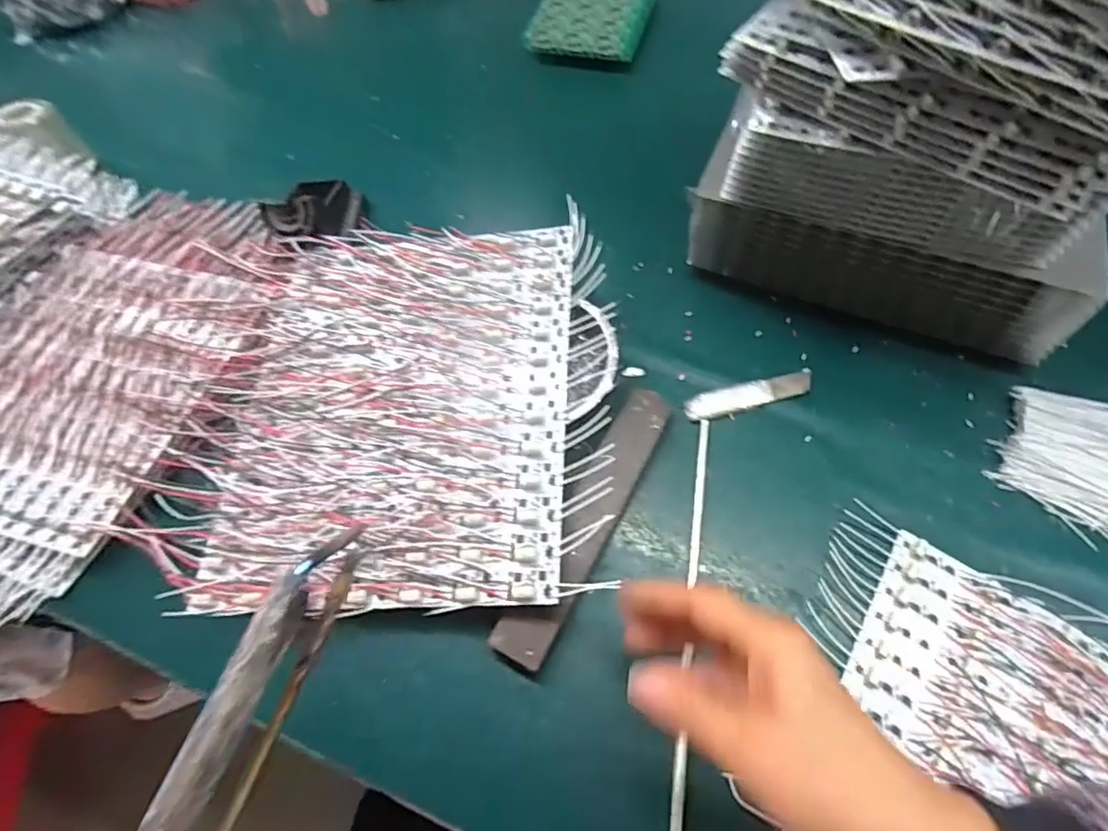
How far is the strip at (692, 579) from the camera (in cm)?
35.5
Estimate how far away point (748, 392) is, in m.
0.439
